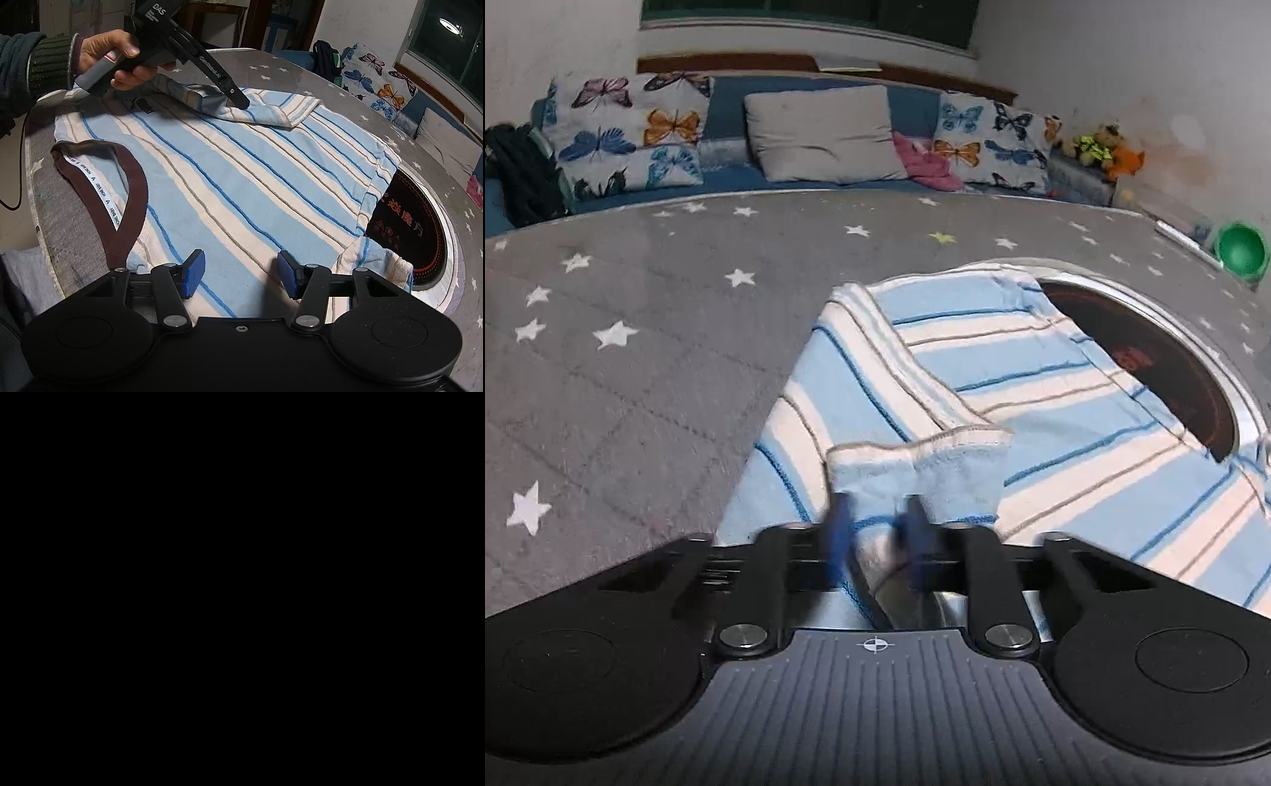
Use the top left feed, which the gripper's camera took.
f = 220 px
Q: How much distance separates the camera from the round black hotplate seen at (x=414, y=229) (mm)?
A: Its depth is about 250 mm.
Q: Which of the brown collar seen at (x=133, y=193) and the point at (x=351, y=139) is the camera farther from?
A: It's the point at (x=351, y=139).
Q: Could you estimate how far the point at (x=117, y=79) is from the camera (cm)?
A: The camera is 21.8 cm from the point at (x=117, y=79).
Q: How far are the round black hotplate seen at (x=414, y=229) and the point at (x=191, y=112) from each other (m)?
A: Best guess: 0.360 m.
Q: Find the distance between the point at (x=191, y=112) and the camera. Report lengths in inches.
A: The camera is 11.6 in from the point at (x=191, y=112).
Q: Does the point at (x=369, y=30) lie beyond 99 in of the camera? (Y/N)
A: N
